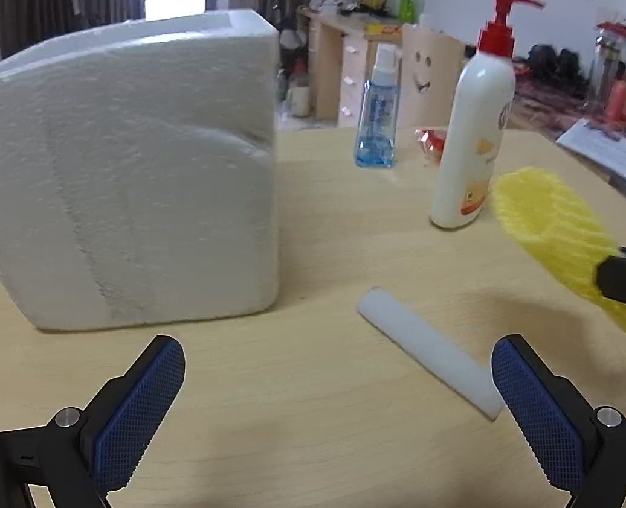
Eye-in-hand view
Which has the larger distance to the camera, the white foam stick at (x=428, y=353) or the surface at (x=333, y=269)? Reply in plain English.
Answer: The surface at (x=333, y=269) is the farther one.
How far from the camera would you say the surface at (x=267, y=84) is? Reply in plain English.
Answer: 5.5 in from the camera.
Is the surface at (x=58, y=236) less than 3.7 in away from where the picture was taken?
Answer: No.
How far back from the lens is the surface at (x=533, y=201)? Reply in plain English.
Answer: 5.7 in.
